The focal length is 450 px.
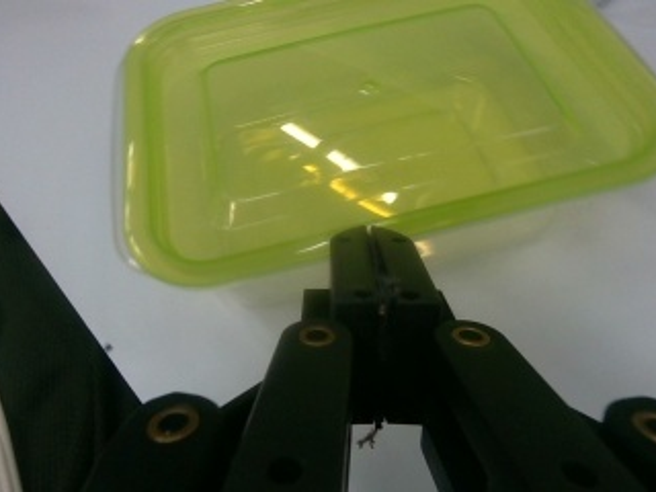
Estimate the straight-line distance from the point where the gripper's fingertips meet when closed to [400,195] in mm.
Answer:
68

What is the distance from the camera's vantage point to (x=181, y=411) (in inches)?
2.36

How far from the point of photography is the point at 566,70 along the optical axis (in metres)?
0.20

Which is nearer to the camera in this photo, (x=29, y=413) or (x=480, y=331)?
(x=480, y=331)

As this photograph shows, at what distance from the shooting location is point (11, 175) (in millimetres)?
195

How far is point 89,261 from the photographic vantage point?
0.561ft

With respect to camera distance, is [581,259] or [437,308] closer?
[437,308]

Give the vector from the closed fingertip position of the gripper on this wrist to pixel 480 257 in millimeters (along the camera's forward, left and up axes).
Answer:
(47, -47, 2)

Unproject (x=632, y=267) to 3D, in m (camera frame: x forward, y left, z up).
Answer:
(0.154, -0.105, -0.007)

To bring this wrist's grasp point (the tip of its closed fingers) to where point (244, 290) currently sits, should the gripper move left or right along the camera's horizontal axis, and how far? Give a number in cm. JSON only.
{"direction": "left", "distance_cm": 3.7}

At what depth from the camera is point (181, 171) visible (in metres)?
0.18

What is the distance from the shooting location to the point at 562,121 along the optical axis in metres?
0.18

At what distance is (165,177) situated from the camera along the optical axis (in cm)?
17.9

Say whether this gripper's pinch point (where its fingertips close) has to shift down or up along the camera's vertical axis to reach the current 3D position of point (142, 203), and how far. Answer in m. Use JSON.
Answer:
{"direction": "up", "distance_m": 0.022}

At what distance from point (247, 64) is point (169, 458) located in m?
0.19

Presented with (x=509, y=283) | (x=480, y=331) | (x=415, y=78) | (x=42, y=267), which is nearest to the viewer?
(x=480, y=331)

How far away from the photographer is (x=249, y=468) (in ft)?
0.16

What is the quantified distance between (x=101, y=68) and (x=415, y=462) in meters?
0.23

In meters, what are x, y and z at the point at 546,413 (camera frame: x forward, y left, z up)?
(0.055, -0.027, -0.021)

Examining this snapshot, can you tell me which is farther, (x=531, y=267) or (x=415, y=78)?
(x=415, y=78)

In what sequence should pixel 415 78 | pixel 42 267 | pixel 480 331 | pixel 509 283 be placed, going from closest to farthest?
pixel 480 331 < pixel 509 283 < pixel 42 267 < pixel 415 78

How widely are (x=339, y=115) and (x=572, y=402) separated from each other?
13.6 cm

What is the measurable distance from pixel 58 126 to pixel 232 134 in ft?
0.29

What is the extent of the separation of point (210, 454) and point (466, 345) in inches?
1.61

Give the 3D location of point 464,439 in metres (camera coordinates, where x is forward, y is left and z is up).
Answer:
(0.063, -0.019, -0.027)

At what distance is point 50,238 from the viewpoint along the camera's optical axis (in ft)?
0.58

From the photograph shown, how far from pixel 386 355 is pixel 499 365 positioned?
2.0 cm
